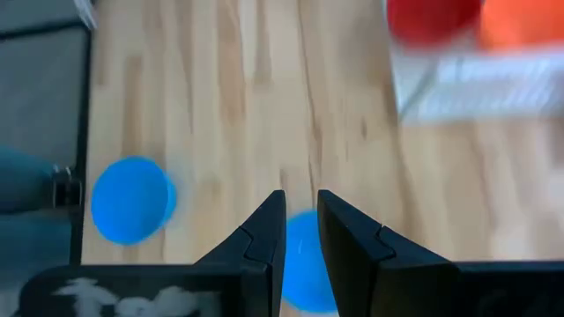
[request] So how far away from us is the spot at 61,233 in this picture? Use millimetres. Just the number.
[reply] 449
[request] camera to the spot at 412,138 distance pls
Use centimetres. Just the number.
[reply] 39.9
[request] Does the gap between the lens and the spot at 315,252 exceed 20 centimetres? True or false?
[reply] true
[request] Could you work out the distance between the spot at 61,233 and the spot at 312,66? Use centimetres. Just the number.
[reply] 47.4
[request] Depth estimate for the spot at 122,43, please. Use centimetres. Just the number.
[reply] 50.2
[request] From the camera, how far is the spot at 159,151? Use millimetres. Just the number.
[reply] 453
